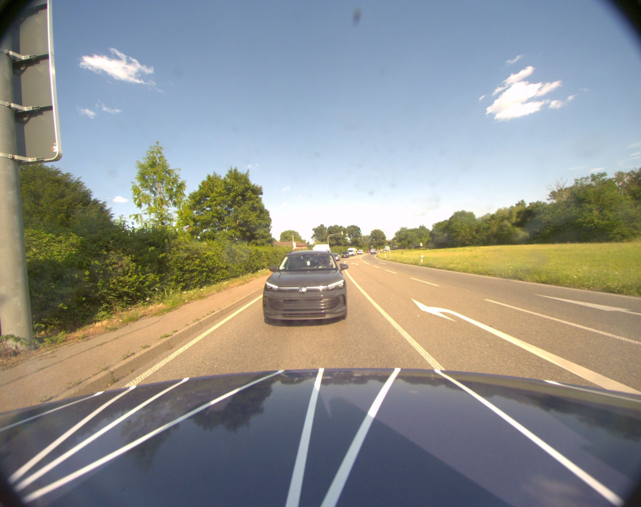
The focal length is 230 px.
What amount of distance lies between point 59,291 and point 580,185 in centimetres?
7093

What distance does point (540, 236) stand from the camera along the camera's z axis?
212 feet

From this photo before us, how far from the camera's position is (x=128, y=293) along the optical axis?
6055 millimetres

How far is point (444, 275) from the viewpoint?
13666mm

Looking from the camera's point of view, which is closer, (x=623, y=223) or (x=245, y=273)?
(x=245, y=273)

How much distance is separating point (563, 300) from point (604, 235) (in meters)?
58.6

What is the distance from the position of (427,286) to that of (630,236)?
5335 cm

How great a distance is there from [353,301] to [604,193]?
61322 millimetres

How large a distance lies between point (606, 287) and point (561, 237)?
58587 millimetres

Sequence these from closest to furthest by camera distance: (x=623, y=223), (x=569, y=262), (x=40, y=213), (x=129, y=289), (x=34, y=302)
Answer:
(x=34, y=302), (x=129, y=289), (x=40, y=213), (x=569, y=262), (x=623, y=223)

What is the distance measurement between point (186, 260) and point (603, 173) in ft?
220

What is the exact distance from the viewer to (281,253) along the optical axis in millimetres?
23567

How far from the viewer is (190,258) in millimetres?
8647

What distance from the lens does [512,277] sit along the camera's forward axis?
10.8m

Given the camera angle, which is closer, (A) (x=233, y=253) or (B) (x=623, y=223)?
(A) (x=233, y=253)

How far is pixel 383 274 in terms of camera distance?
1589cm

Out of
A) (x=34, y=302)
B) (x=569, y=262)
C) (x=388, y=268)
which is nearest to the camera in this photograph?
(x=34, y=302)

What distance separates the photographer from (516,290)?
8333 millimetres

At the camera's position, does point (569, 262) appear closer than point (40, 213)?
No

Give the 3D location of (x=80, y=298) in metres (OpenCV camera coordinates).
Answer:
(-5.18, 0.91, 4.83)

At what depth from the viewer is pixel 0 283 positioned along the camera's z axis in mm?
3371

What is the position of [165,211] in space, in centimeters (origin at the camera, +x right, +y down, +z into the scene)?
(-987, -283, 1421)

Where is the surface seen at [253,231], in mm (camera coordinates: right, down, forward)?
(-6695, -2378, 21968)
